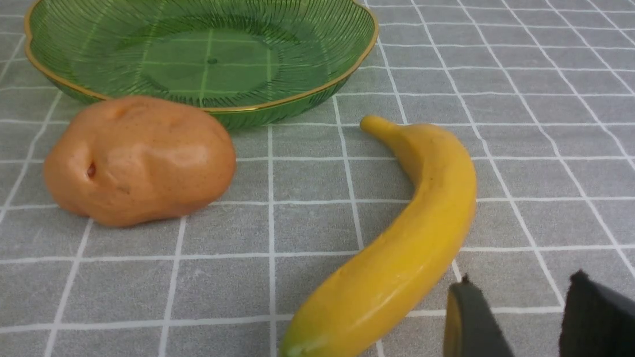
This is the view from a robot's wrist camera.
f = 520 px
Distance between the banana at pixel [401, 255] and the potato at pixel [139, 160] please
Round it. 13 cm
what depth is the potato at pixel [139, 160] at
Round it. 25 cm
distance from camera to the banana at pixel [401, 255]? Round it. 22 cm
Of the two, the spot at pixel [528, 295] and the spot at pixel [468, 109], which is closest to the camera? The spot at pixel [528, 295]
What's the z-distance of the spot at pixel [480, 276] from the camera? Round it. 27 cm
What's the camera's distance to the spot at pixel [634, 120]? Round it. 39 cm
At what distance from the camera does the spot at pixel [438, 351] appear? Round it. 24 cm
